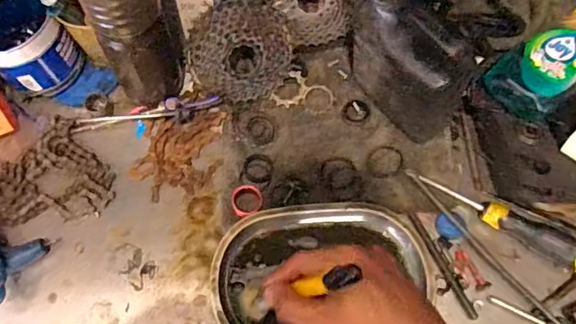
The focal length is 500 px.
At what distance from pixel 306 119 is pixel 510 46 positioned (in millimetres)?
235

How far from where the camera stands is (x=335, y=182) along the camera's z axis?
583 millimetres

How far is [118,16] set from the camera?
0.460m

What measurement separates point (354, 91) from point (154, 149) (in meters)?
0.255

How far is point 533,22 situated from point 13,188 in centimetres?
61.0

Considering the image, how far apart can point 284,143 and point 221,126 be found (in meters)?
0.079

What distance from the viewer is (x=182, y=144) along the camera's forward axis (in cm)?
60.0

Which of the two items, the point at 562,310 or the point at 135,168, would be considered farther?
the point at 135,168

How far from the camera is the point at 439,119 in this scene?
0.599m

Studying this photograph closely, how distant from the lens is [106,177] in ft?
1.898

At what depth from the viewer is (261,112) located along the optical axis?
2.030 ft

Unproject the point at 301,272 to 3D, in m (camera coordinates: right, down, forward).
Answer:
(0.010, 0.087, 0.407)

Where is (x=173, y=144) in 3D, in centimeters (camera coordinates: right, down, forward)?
(-13.8, -2.2, 59.9)

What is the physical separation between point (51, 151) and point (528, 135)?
1.738 feet

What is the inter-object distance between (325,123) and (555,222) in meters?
0.268

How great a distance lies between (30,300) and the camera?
52.5 cm

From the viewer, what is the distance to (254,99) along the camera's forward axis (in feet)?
2.039

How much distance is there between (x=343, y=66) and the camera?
646mm

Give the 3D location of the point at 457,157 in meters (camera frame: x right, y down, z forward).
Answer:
(0.194, -0.006, 0.602)

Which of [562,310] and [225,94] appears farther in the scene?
[225,94]
